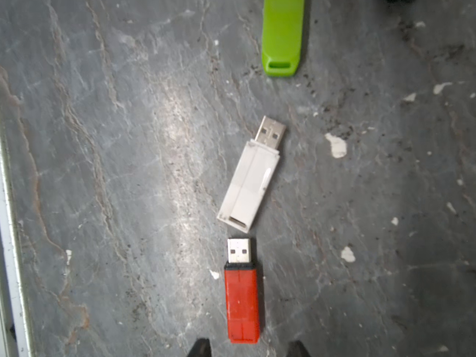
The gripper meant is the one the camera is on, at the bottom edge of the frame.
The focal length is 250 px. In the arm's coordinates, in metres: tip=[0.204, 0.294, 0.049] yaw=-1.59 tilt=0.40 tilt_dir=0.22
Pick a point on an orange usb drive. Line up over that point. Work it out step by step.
Orange usb drive: pixel (241, 275)
Going straight down, the gripper lands at: (260, 308)
Error right in the image ≈ -0.009 m
Error up in the image ≈ 0.017 m
Image right, in the arm's axes = (cos(yaw), sin(yaw)) = (cos(-1.59), sin(-1.59)) = (-0.019, -1.000)
Image up, in the arm's axes = (-sin(yaw), cos(yaw)) = (1.000, -0.019)
Move = error right × image right + error up × image up = -0.009 × (-0.019, -1.000) + 0.017 × (1.000, -0.019) = (0.017, 0.009) m
Goal = tip + move = (0.204, 0.294) + (0.017, 0.009) = (0.221, 0.303) m
Distance to move = √(0.017² + 0.009²) = 0.019 m
Lined up before the move (within 0.02 m)? 0.019 < 0.02, so yes
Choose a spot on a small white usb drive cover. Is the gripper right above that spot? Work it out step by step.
Small white usb drive cover: pixel (258, 161)
Going straight down, the gripper lands at: (260, 308)
Error right in the image ≈ -0.001 m
Error up in the image ≈ 0.071 m
Image right, in the arm's axes = (cos(yaw), sin(yaw)) = (cos(-1.59), sin(-1.59)) = (-0.019, -1.000)
Image up, in the arm's axes = (-sin(yaw), cos(yaw)) = (1.000, -0.019)
Move = error right × image right + error up × image up = -0.001 × (-0.019, -1.000) + 0.071 × (1.000, -0.019) = (0.071, 0.000) m
Goal = tip + move = (0.204, 0.294) + (0.071, 0.000) = (0.275, 0.294) m
Distance to move = √(0.071² + 0.000²) = 0.071 m
Lined up (within 0.02 m)? 0.071 ≥ 0.02, so no
